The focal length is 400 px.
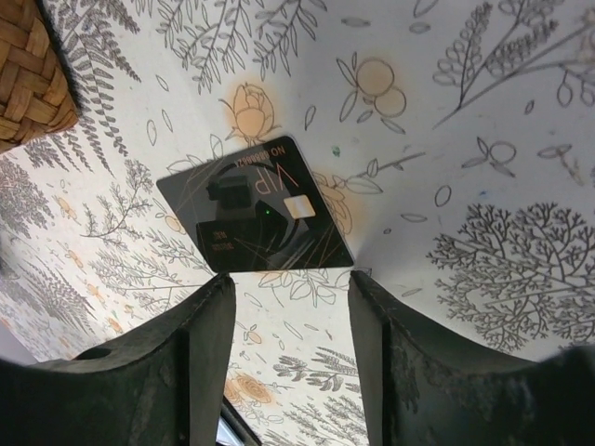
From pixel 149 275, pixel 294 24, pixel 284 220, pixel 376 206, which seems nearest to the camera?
pixel 294 24

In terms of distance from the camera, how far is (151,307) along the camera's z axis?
27.5 cm

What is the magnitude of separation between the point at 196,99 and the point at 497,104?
96 mm

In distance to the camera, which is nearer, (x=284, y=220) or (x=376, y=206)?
(x=376, y=206)

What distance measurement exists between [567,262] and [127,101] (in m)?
0.161

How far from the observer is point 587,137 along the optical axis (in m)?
0.087

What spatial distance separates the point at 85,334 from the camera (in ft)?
1.364

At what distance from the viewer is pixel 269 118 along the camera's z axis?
12.9cm

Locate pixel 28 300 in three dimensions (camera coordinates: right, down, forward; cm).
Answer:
(-31.9, 9.2, 46.8)

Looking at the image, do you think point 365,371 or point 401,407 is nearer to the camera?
point 401,407

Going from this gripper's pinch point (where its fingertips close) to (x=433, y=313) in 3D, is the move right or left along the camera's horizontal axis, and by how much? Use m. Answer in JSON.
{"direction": "right", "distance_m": 0.050}

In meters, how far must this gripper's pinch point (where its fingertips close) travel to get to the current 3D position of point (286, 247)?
0.016

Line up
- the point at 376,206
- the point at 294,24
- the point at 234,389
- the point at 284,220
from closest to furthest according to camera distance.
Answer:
the point at 294,24
the point at 376,206
the point at 284,220
the point at 234,389

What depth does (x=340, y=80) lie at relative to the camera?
10.9 cm

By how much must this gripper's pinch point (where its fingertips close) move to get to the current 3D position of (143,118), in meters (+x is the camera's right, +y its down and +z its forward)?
(-0.060, -0.062, 0.013)

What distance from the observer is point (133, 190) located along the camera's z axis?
0.198 meters

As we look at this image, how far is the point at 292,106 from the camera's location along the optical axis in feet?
0.401

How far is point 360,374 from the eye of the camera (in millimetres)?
123

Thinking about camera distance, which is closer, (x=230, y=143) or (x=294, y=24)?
(x=294, y=24)

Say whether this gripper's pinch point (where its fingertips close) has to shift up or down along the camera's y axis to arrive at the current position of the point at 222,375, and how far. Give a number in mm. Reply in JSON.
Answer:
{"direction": "down", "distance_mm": 26}

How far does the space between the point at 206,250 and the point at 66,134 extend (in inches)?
3.69

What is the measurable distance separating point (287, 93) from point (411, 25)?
41mm

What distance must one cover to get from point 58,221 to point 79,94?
133mm

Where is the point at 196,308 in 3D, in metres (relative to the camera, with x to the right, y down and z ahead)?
(-0.025, 0.022, 0.101)

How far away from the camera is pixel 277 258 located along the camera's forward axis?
0.553ft

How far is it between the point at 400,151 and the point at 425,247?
3.3 centimetres

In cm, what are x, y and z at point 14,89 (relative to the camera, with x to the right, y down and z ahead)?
(-10.6, -5.0, 14.9)
